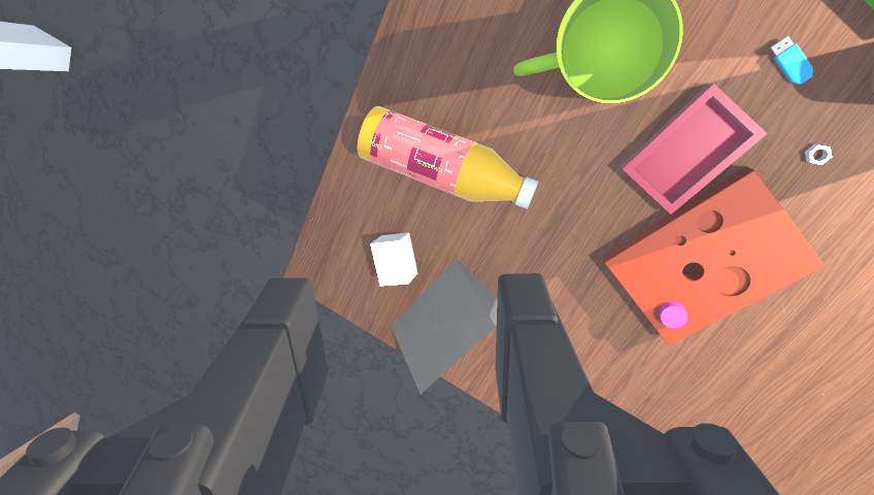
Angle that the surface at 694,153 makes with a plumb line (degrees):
90 degrees
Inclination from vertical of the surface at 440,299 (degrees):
52 degrees
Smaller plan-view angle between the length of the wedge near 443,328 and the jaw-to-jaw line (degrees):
48 degrees
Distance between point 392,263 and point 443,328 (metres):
0.096 metres
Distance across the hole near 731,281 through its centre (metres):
0.031 metres
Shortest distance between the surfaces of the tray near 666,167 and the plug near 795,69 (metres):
0.042 metres
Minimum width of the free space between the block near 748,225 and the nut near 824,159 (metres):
0.040 metres
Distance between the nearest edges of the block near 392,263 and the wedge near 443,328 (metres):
0.021 metres
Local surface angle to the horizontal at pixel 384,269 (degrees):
0 degrees
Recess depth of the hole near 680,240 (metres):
0.005 metres
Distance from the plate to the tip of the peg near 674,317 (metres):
0.010 metres
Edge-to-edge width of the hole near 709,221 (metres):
0.022 metres
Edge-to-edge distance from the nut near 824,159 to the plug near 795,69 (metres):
0.055 metres
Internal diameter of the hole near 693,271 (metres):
0.019 metres
